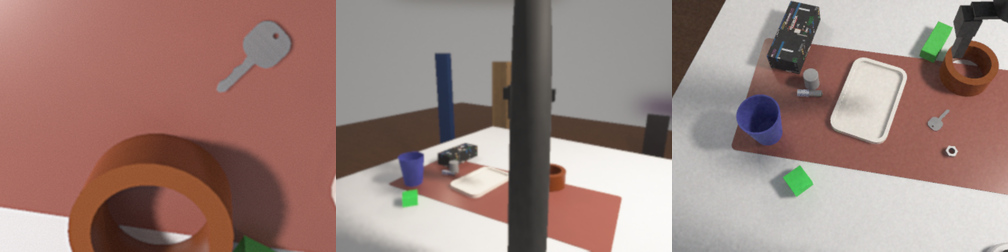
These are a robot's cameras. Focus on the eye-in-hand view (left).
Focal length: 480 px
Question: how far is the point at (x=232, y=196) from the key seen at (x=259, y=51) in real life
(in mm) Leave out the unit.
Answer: 107

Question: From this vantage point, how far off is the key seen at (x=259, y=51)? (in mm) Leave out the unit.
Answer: 299

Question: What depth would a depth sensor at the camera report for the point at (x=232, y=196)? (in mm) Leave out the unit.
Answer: 342

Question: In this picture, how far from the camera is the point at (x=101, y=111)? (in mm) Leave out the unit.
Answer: 328

